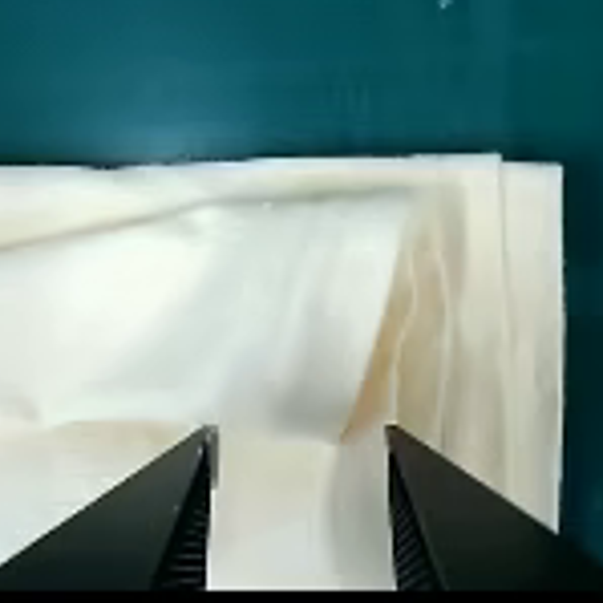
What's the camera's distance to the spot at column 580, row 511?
20.8 cm
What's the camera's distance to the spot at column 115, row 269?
21.0 cm
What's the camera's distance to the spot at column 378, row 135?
20.4 cm
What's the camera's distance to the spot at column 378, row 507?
21.4 cm
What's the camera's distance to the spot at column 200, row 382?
21.1 cm
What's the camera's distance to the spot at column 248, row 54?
20.8 cm
